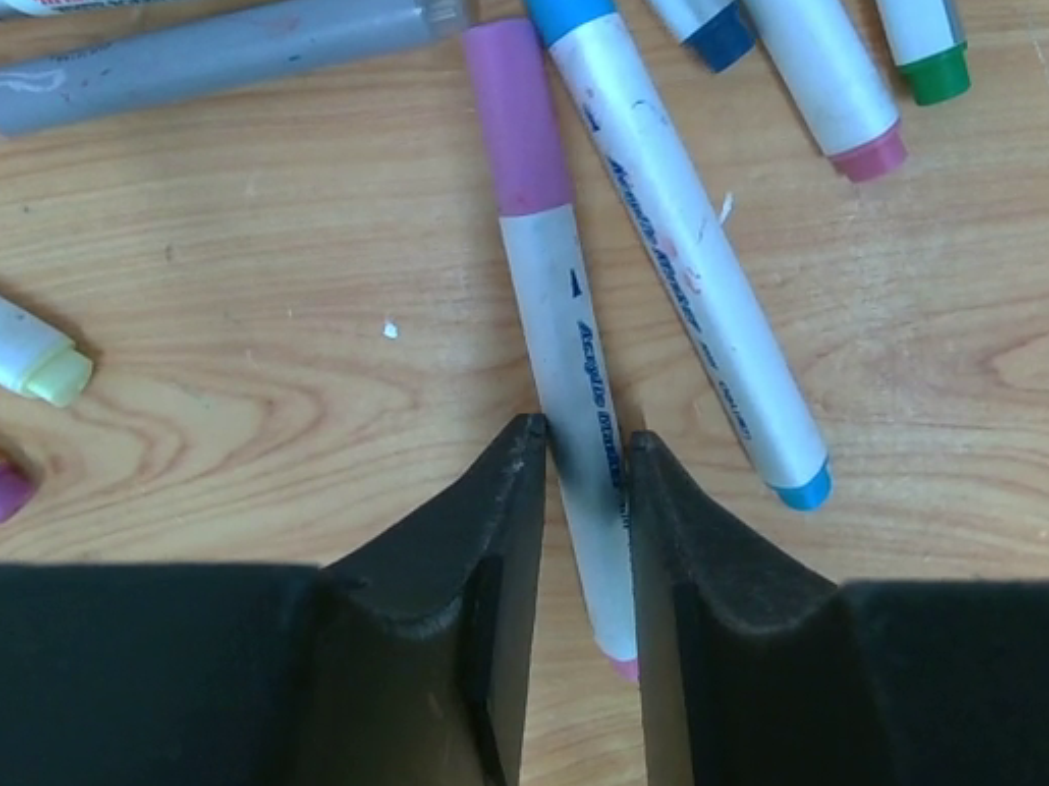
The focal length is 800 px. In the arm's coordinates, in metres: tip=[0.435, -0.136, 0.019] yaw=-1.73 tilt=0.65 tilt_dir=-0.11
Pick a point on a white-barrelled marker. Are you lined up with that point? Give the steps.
White-barrelled marker: pixel (573, 353)
Spot straight below the gripper: (585, 438)
Error right in the picture ≈ -0.002 m
Error up in the picture ≈ 0.018 m
Picture right, in the arm's axes = (cos(yaw), sin(yaw)) = (cos(-1.73), sin(-1.73)) = (-0.159, -0.987)
Picture up, in the arm's axes = (-sin(yaw), cos(yaw)) = (0.987, -0.159)
Move = error right × picture right + error up × picture up = -0.002 × (-0.159, -0.987) + 0.018 × (0.987, -0.159) = (0.018, -0.001) m
Goal = tip + move = (0.435, -0.136) + (0.018, -0.001) = (0.453, -0.137) m
Length of the move = √(0.018² + (-0.001)²) = 0.018 m
Lined up (within 0.02 m)? 0.018 < 0.02, so yes
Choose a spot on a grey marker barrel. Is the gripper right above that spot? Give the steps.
Grey marker barrel: pixel (190, 58)
Spot straight below the gripper: (585, 438)
Error right in the picture ≈ -0.063 m
Error up in the picture ≈ 0.066 m
Picture right, in the arm's axes = (cos(yaw), sin(yaw)) = (cos(-1.73), sin(-1.73)) = (-0.159, -0.987)
Picture up, in the arm's axes = (-sin(yaw), cos(yaw)) = (0.987, -0.159)
Move = error right × picture right + error up × picture up = -0.063 × (-0.159, -0.987) + 0.066 × (0.987, -0.159) = (0.075, 0.052) m
Goal = tip + move = (0.435, -0.136) + (0.075, 0.052) = (0.510, -0.084) m
Length of the move = √(0.075² + 0.052²) = 0.091 m
Lined up (within 0.02 m)? 0.091 ≥ 0.02, so no
